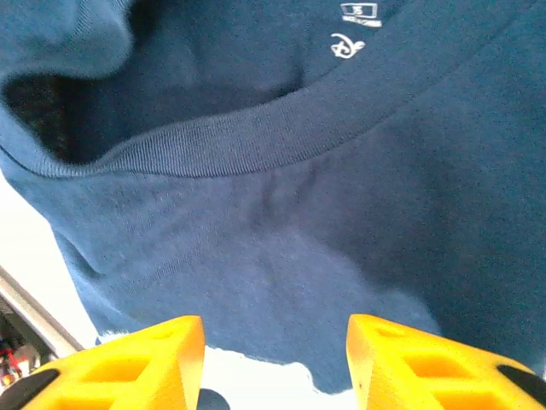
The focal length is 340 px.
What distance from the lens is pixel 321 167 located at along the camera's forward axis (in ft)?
0.37

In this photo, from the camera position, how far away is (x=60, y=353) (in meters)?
0.32

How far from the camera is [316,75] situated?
0.12 meters

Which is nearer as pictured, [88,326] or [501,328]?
[501,328]

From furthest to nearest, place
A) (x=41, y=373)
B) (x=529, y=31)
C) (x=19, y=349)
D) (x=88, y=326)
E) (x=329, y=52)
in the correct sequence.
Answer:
1. (x=19, y=349)
2. (x=88, y=326)
3. (x=329, y=52)
4. (x=529, y=31)
5. (x=41, y=373)

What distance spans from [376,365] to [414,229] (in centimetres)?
5.4

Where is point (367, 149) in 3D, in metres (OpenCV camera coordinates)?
(0.031, -0.018, 0.107)

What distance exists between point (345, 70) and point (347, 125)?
0.02m

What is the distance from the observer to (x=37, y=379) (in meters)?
0.06

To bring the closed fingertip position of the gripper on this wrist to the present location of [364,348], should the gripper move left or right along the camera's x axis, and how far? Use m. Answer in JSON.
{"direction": "right", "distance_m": 0.020}

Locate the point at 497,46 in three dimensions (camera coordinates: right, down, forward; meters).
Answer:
(0.062, -0.043, 0.090)

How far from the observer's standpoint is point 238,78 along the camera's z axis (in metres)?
0.13

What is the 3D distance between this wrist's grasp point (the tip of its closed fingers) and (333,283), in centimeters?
3.8

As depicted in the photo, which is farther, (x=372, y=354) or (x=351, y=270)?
(x=351, y=270)

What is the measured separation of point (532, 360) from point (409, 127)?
81 millimetres

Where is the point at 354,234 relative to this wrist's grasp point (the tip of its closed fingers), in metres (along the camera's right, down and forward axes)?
(0.028, -0.025, 0.022)

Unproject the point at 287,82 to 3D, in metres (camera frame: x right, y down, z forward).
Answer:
(0.006, -0.044, 0.120)

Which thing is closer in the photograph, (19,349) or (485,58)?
(485,58)

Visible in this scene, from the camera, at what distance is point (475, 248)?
105 millimetres

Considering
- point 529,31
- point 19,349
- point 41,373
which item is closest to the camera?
point 41,373

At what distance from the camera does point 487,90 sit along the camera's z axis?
94 millimetres

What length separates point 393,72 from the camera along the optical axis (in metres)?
0.10

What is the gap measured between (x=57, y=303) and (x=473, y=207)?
33.7 centimetres

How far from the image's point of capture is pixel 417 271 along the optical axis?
112 mm

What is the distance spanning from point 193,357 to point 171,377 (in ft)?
0.05

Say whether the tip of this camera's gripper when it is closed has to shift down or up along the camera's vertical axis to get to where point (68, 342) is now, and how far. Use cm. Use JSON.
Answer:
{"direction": "down", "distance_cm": 9.0}

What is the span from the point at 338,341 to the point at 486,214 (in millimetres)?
70
